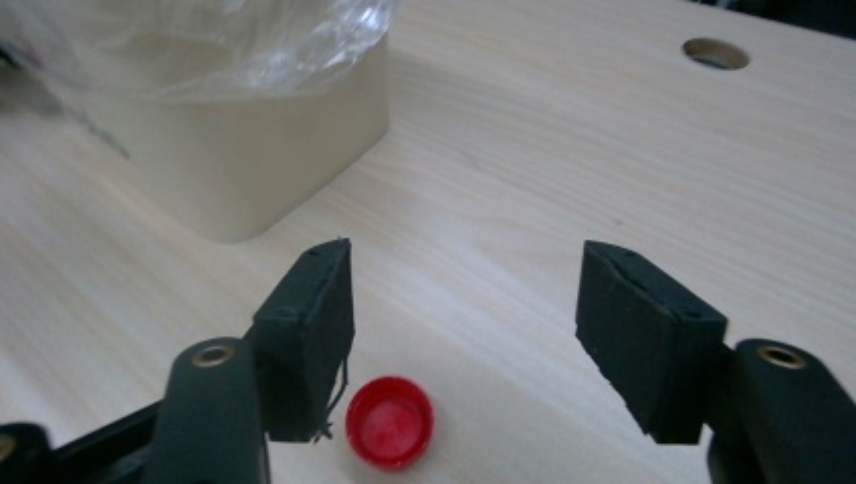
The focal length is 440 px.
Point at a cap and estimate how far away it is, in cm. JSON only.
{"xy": [390, 422], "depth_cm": 16.9}
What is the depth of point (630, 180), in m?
0.255
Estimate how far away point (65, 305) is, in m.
0.205
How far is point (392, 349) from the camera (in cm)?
19.1
